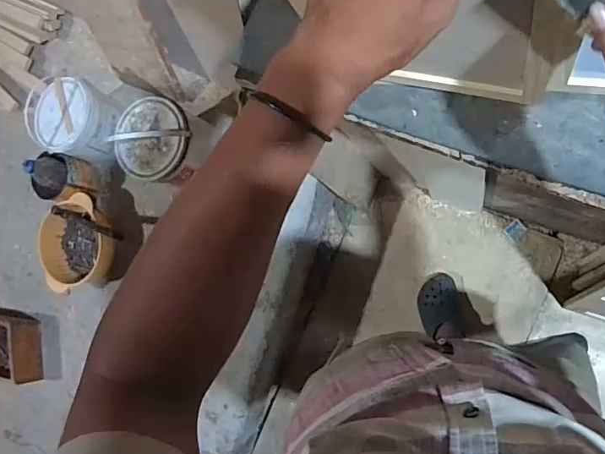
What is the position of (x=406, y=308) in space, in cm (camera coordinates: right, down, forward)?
(25.6, 21.0, 130.7)

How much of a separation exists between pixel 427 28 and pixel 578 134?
0.385 meters

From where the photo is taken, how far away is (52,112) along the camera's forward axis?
3.649ft

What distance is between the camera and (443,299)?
1.277m

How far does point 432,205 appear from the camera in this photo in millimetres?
1329

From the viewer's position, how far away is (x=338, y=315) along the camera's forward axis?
1367 millimetres

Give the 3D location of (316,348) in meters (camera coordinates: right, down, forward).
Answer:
(0.031, 0.317, 1.356)

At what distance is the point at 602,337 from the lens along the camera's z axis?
1.148 metres

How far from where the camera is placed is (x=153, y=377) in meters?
0.296

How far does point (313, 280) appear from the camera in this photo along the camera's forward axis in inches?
54.61

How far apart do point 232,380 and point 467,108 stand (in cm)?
87.0

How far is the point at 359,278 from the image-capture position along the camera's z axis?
1.367 meters

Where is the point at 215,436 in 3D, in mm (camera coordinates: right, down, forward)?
(-219, 501, 1181)

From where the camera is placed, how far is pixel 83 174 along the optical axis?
1.257 m
